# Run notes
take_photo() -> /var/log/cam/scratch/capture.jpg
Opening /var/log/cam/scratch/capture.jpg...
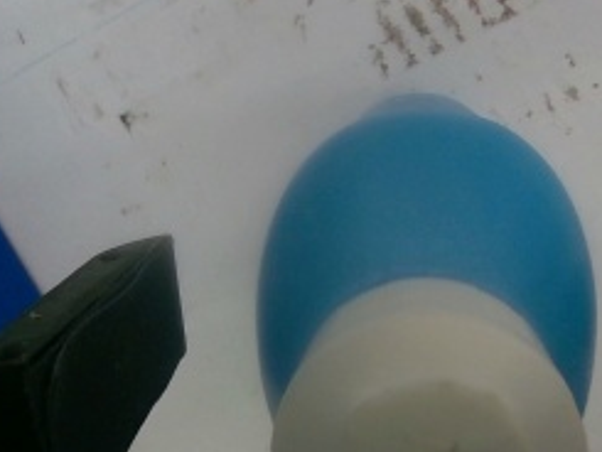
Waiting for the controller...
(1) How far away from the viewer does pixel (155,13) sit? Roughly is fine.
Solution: 9 inches.
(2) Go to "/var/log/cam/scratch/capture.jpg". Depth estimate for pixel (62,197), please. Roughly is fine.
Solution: 11 inches.
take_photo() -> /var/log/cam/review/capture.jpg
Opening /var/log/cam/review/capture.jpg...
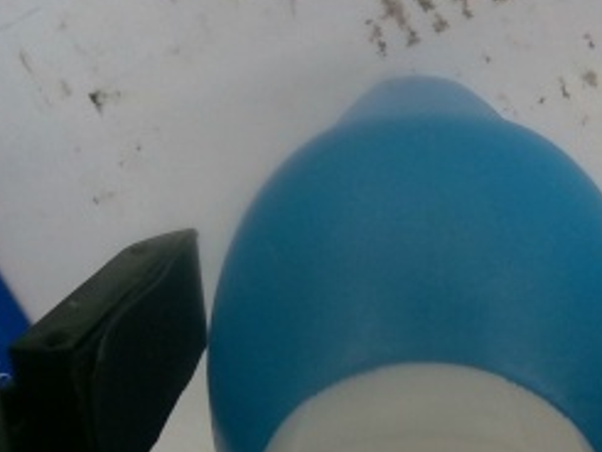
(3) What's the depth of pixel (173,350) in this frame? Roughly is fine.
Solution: 4 inches.
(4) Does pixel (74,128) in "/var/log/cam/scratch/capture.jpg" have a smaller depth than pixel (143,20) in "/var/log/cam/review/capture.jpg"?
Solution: No.
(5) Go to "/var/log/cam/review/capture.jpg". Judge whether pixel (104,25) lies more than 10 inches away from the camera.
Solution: No.
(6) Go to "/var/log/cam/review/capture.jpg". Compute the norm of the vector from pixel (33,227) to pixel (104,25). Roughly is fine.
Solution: 4 inches.
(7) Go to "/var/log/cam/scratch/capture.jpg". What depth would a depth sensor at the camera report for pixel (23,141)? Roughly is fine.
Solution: 10 inches.
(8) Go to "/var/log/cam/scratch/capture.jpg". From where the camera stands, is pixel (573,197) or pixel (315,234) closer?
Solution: Pixel (315,234).
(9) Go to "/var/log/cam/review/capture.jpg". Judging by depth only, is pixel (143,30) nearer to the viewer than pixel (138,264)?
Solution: No.
